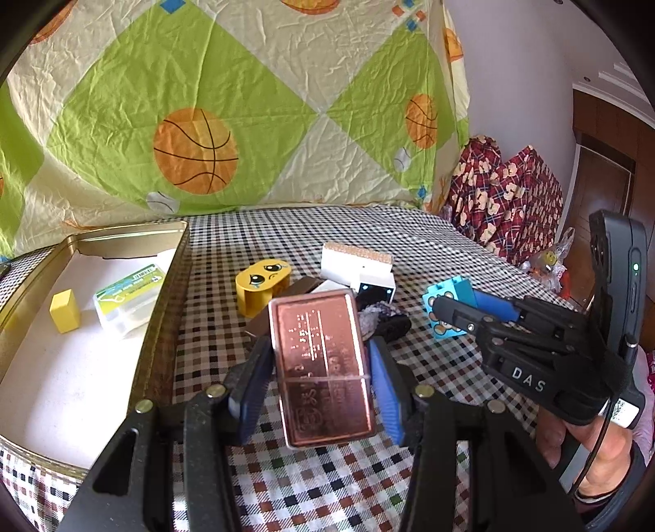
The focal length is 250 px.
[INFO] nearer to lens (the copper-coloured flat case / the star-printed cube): the copper-coloured flat case
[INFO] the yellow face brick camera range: 8.2 inches
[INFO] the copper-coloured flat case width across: 1.6 inches
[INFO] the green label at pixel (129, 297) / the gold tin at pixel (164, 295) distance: 1.9 inches
